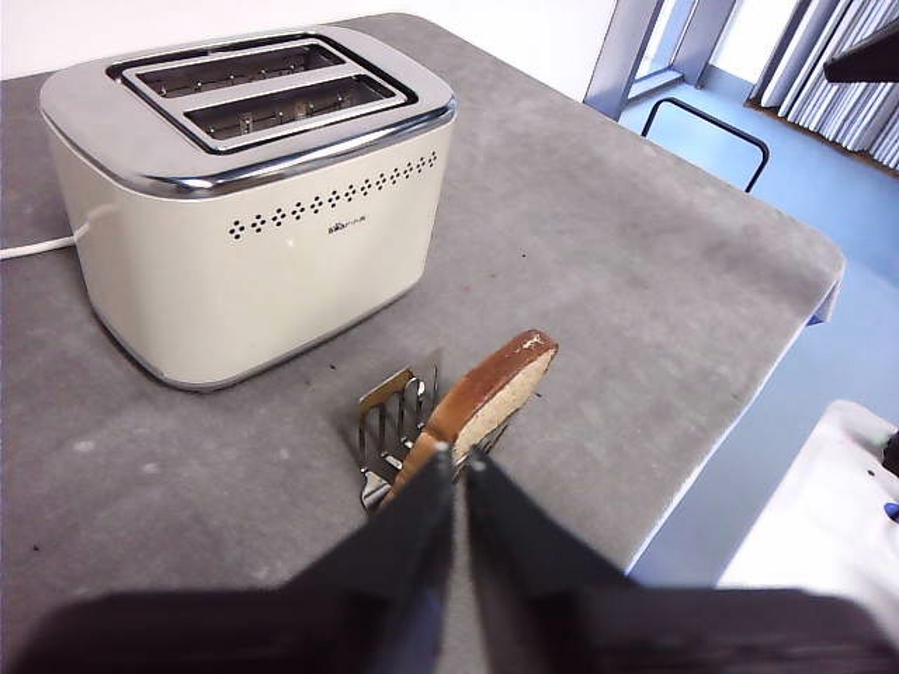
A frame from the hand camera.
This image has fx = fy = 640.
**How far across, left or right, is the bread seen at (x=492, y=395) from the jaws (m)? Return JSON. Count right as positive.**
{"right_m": 0.017}

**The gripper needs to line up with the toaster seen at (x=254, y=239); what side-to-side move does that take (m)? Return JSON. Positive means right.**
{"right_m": -0.120}

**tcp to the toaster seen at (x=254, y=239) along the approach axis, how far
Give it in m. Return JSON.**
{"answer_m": 0.254}

